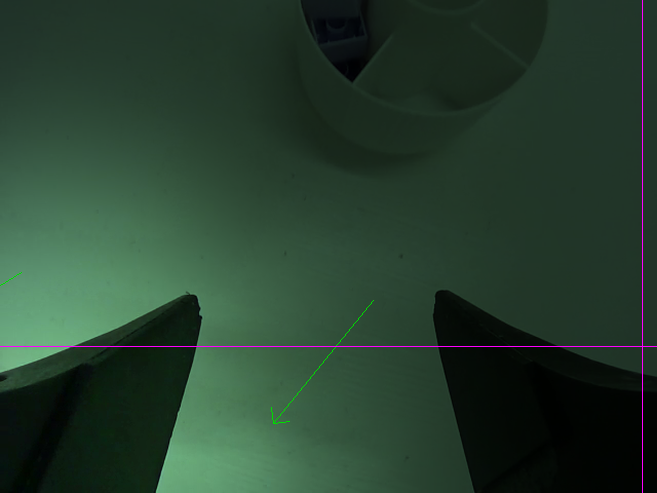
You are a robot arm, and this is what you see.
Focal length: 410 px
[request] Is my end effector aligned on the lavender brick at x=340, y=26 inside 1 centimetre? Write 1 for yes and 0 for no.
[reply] 0
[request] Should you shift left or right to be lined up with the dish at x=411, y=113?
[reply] right
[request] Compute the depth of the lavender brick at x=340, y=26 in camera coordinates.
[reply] 24.4 centimetres
